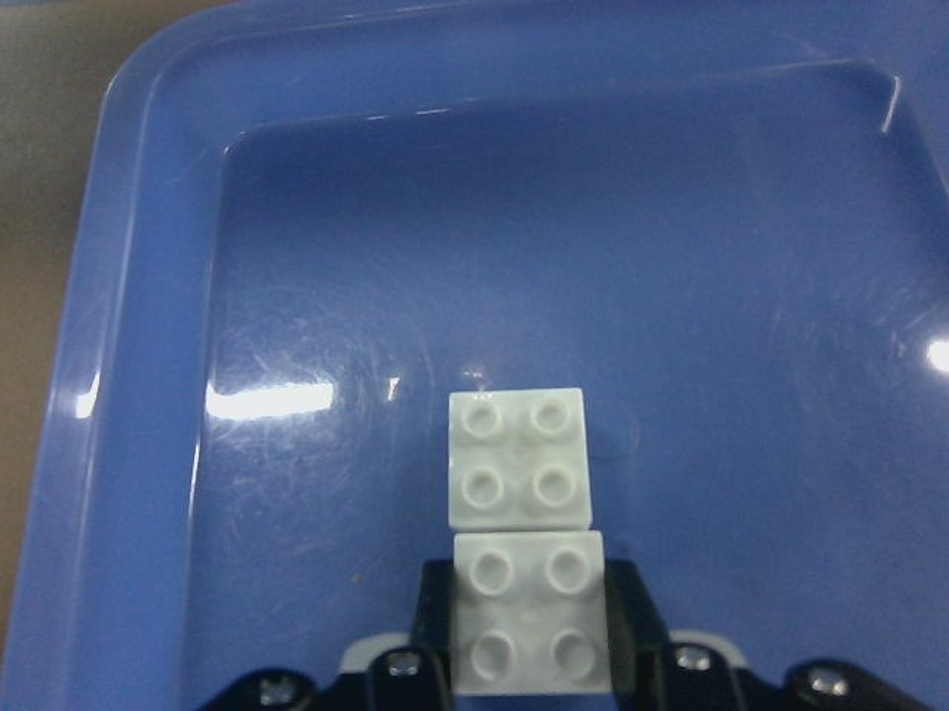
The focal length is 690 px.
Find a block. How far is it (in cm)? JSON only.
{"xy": [519, 474], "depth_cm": 15.5}
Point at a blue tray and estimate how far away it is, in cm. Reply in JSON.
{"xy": [364, 211], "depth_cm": 21.3}
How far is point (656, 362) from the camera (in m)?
0.185
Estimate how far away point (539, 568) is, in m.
0.146
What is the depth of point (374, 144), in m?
0.223
